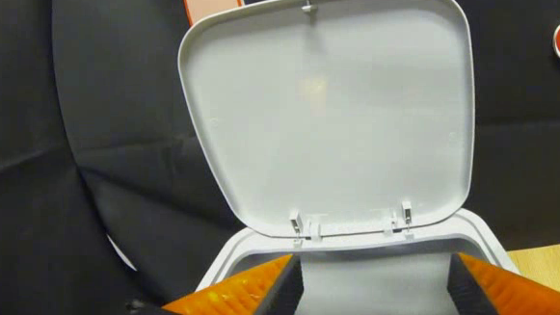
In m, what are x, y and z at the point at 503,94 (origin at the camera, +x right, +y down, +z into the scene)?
(0.227, -0.069, 0.249)

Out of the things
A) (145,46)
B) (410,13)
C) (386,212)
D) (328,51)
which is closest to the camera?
(410,13)

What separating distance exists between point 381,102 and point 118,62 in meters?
0.46

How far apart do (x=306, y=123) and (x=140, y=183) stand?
1.515 feet

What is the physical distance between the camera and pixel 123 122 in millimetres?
504

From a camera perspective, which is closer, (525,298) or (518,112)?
(525,298)

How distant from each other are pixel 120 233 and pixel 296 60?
0.70 m

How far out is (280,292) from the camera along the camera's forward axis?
12.7 cm

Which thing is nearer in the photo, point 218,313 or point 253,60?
point 218,313

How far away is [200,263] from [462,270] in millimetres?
569

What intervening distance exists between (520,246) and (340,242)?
0.30m

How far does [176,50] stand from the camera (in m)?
0.40

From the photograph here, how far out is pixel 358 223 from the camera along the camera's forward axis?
10.11 inches

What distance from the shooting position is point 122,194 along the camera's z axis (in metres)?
0.60

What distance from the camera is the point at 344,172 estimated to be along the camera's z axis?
0.23 m

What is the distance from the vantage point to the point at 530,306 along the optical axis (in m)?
0.07

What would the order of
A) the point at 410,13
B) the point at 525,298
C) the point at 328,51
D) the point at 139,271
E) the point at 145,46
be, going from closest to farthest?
the point at 525,298
the point at 410,13
the point at 328,51
the point at 145,46
the point at 139,271

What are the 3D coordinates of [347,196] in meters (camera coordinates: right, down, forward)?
(0.052, 0.036, 0.241)

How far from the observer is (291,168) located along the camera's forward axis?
23.4 cm

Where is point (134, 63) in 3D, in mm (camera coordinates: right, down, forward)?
(-245, -155, 439)

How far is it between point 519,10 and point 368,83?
0.20 meters

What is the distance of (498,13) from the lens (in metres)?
0.21
